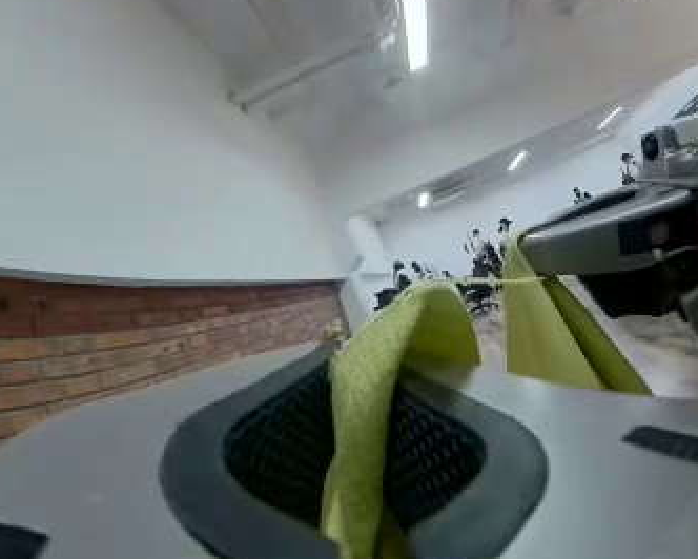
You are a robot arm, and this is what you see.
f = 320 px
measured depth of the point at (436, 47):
2.74 meters
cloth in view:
1
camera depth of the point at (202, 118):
1.50 meters
